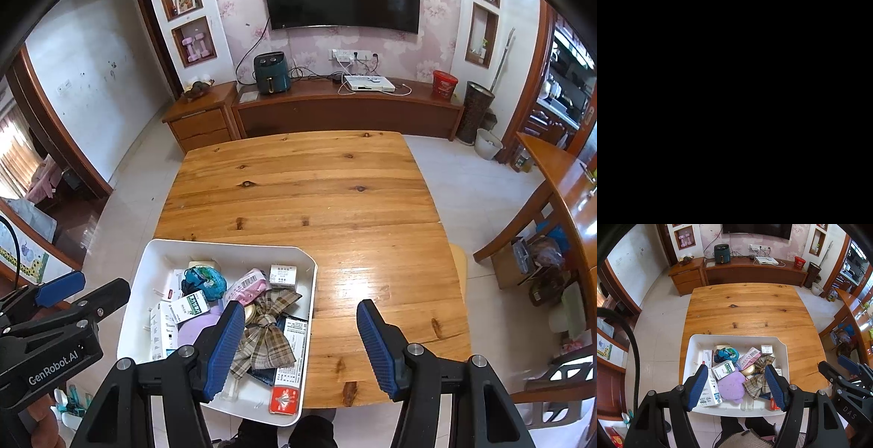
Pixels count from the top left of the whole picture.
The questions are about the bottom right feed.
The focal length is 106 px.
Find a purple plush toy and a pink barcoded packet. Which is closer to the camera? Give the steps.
Purple plush toy: at (731, 386), depth ≈ 27.0 cm
Pink barcoded packet: at (749, 357), depth ≈ 32.1 cm
Compare the depths: 27.0 < 32.1
Answer: purple plush toy
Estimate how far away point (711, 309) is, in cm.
46.5
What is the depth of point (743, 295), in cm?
50.0
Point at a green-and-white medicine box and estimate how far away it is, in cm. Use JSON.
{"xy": [724, 369], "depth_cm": 29.0}
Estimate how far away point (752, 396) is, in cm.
26.7
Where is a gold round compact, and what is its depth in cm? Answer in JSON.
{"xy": [747, 370], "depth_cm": 32.5}
